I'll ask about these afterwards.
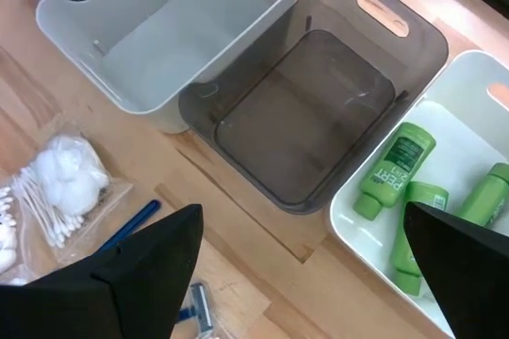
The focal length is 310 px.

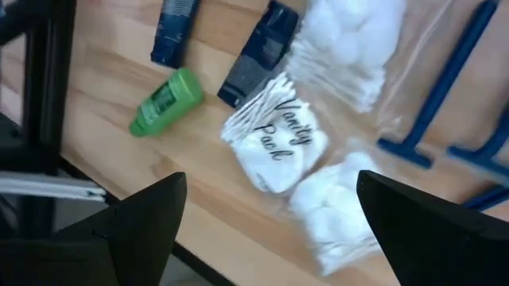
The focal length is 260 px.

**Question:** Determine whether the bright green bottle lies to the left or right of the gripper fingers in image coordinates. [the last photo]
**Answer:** Left.

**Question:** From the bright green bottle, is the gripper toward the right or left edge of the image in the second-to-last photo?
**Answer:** Left.

